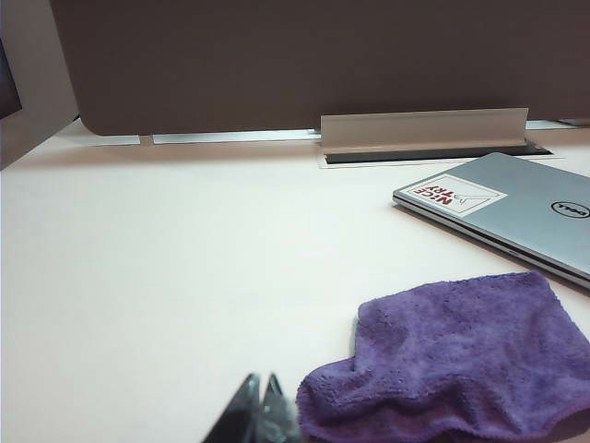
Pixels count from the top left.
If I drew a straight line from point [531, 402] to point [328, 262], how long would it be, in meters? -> Roughly 0.216 meters.
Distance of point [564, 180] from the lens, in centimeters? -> Estimated at 54.3 centimeters.
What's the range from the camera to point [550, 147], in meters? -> About 0.728 meters.
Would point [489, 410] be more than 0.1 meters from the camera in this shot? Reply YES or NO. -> YES
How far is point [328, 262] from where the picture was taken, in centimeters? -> That's 42.1 centimeters.
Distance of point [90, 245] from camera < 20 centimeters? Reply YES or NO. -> NO
